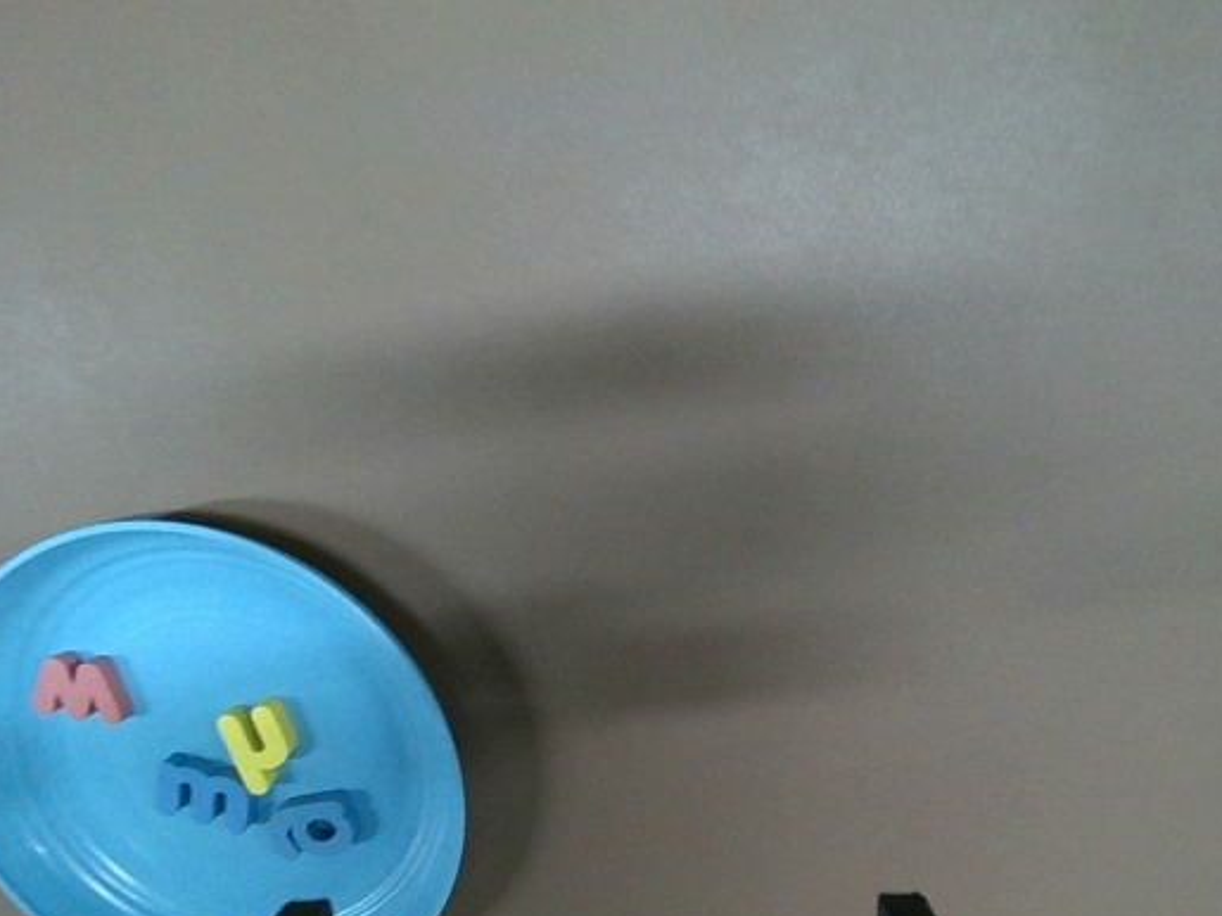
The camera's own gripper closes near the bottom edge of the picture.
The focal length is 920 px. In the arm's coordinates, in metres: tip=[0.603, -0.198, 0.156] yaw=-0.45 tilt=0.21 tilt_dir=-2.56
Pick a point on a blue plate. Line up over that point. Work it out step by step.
Blue plate: pixel (124, 831)
Where the gripper would land: (683, 608)
Offset right in the image ≈ -0.222 m
Offset up in the image ≈ -0.097 m
Image right, in the arm's axes = (cos(yaw), sin(yaw)) = (cos(-0.45), sin(-0.45)) = (0.900, -0.435)
Image up, in the arm's axes = (-sin(yaw), cos(yaw)) = (0.435, 0.900)
Move = offset right × image right + offset up × image up = -0.222 × (0.900, -0.435) + (-0.097) × (0.435, 0.900) = (-0.242, 0.009) m
Goal = tip + move = (0.603, -0.198) + (-0.242, 0.009) = (0.361, -0.189) m
Length of the move = √((-0.242)² + 0.009²) = 0.242 m
Lined up before moving (within 0.02 m)? 0.242 ≥ 0.02, so no
